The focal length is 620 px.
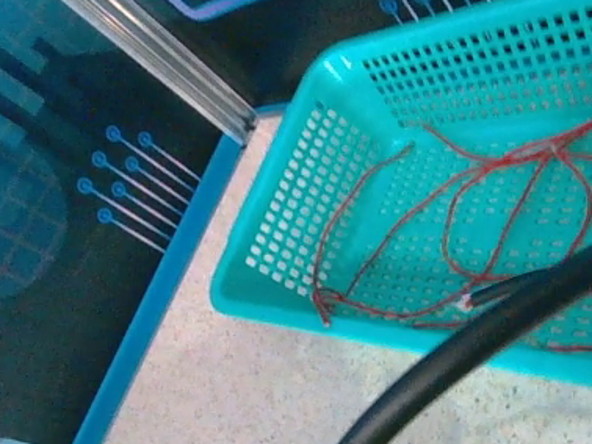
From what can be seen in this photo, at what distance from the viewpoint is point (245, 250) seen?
0.499 meters

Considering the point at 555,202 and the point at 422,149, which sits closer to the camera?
the point at 555,202

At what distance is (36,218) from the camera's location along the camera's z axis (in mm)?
687

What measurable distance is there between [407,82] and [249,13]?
0.223 meters

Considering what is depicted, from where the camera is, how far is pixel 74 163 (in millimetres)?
716

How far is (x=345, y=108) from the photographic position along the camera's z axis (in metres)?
0.563

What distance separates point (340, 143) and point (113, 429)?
396 millimetres

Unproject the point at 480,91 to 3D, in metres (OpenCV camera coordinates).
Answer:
(0.148, -0.105, 0.497)

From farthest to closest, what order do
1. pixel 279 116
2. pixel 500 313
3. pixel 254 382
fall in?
1. pixel 279 116
2. pixel 254 382
3. pixel 500 313

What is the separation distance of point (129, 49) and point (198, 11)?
0.362 ft

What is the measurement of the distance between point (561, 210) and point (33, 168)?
0.543 metres

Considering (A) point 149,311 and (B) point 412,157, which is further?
(A) point 149,311

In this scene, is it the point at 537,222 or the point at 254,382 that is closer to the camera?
the point at 537,222

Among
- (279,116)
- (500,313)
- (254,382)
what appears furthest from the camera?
(279,116)

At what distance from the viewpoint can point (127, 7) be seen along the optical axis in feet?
2.383

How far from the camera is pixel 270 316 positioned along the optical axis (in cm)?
42.4

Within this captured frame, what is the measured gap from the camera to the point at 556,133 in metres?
0.471

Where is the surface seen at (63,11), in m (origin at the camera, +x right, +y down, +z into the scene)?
(-0.263, -0.238, 0.706)

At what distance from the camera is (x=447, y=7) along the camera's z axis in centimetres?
54.3

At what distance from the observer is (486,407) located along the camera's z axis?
1.309ft

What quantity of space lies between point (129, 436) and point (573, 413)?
45.5 centimetres

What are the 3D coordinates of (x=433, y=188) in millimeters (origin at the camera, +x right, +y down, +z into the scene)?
(117, -28, 528)

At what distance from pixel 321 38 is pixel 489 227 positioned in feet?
0.972
